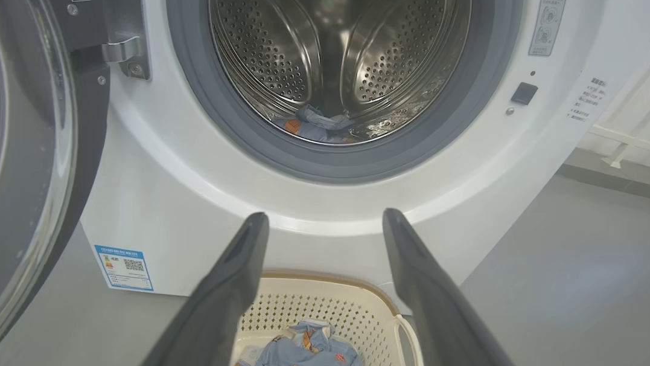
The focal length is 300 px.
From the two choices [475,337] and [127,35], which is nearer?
[475,337]

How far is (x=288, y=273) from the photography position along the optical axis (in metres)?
0.45

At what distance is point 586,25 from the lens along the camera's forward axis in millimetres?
254

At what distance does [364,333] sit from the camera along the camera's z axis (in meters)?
0.49

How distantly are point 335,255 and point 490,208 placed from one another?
0.738 ft

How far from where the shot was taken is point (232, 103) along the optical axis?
324 millimetres

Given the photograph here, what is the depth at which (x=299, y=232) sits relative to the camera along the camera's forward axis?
0.41 metres

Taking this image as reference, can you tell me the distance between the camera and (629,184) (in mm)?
1241

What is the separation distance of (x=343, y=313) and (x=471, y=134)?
1.127ft

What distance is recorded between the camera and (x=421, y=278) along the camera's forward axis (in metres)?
0.08

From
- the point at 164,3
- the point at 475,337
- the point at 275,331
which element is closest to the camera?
the point at 475,337

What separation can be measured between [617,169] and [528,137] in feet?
4.74

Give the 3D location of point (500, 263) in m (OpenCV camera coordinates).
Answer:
(0.454, 0.208, 0.751)

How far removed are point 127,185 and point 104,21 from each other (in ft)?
0.62

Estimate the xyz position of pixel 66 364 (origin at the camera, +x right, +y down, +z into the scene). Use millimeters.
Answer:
(-367, 258, 416)

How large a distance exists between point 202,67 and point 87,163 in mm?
131

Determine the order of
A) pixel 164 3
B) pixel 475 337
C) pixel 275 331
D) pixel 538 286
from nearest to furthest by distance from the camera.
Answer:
pixel 475 337, pixel 164 3, pixel 275 331, pixel 538 286

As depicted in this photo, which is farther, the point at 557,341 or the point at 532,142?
the point at 557,341

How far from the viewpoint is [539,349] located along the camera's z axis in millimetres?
581

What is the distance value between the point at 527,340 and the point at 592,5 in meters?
0.62

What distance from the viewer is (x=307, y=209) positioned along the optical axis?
404mm

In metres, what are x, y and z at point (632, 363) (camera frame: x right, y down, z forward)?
(0.666, 0.393, 0.594)

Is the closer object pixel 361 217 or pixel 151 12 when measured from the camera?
pixel 151 12
